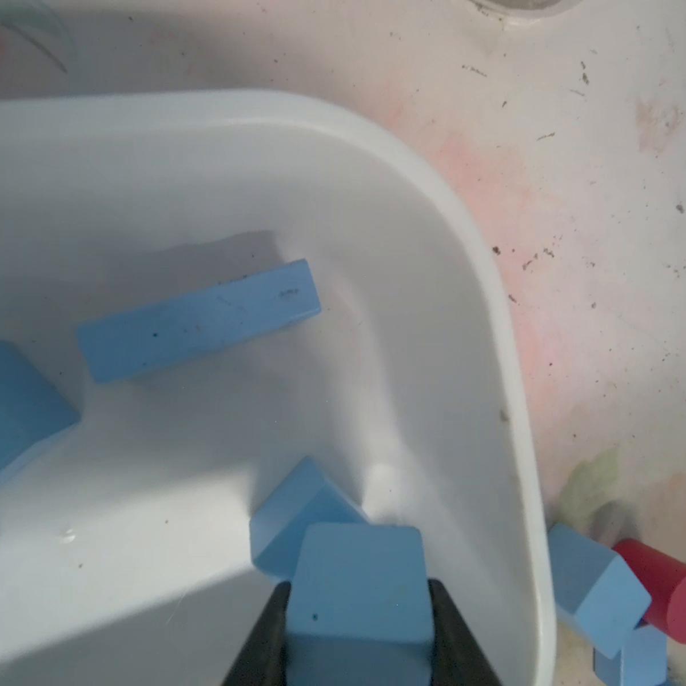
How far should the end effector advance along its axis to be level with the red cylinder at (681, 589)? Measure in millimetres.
41
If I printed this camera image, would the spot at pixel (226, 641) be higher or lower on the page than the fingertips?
lower
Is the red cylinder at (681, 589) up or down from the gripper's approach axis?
down
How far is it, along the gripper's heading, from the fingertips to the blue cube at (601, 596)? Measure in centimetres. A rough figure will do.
3
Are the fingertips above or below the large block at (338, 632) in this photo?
above
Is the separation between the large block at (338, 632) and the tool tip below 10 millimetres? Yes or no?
no
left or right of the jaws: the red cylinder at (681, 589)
right
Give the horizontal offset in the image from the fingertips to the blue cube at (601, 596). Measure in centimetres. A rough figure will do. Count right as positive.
10
